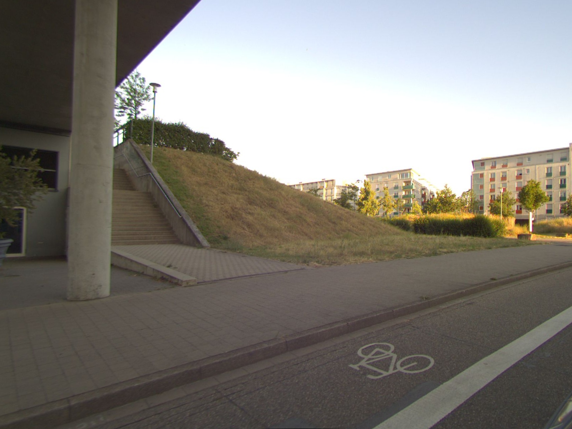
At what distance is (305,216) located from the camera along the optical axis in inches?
806

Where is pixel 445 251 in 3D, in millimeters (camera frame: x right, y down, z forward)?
(5889, 1328, 12862)

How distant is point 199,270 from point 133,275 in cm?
144

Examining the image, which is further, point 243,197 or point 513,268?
point 243,197

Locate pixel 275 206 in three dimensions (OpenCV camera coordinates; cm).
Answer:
(-61, -47, 2073)

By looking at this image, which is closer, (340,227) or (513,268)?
(513,268)

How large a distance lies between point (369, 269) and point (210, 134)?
63.5 ft

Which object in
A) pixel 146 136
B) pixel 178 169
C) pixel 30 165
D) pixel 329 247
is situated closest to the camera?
pixel 30 165

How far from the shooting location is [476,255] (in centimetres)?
1191

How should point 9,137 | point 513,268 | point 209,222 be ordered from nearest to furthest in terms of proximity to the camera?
1. point 513,268
2. point 209,222
3. point 9,137

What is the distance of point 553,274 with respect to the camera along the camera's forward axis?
29.4 feet

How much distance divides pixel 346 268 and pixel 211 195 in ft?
36.8

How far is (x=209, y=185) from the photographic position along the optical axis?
64.6ft

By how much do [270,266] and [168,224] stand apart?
846 cm

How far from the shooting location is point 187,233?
47.5 feet

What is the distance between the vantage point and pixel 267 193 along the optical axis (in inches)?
881

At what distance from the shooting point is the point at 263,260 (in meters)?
10.1

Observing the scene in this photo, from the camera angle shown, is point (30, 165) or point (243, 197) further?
point (243, 197)

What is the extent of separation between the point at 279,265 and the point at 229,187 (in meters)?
12.2

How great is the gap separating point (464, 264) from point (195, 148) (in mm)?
19243

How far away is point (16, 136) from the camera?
54.6ft

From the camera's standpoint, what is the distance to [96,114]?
584cm

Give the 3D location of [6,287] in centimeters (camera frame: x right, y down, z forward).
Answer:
(-527, 133, 698)
